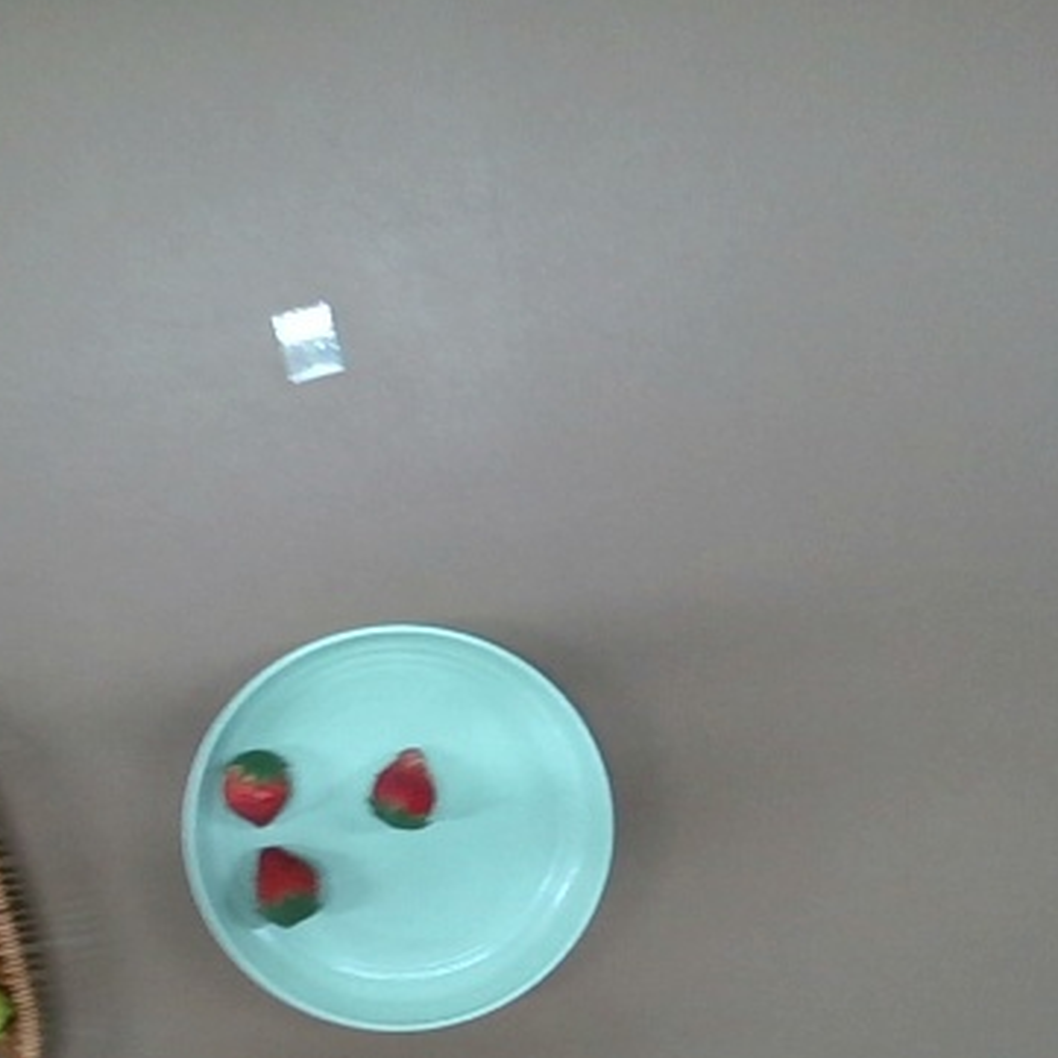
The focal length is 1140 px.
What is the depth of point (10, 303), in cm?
50.4
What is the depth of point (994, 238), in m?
0.50
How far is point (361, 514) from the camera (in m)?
0.52
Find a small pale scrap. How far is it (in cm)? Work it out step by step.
Pixel: (306, 341)
Edge pixels: (299, 310), (319, 380)
Apparent span = √((319 − 299)² + (380 − 310)²) = 73 px
Actual span ≈ 3.2 cm
Distance = focal length × actual span ÷ apparent span = 1140 × 3.2 ÷ 73 = 50.0 cm
